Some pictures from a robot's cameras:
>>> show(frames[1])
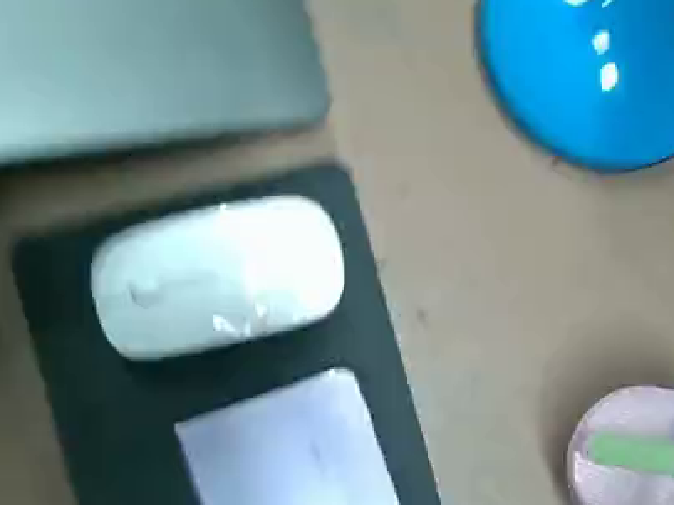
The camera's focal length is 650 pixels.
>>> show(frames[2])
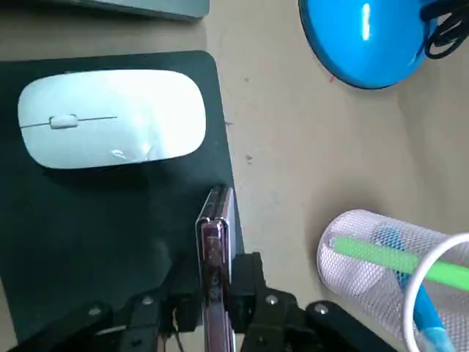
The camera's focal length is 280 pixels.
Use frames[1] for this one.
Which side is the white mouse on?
Left

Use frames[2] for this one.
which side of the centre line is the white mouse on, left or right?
Left

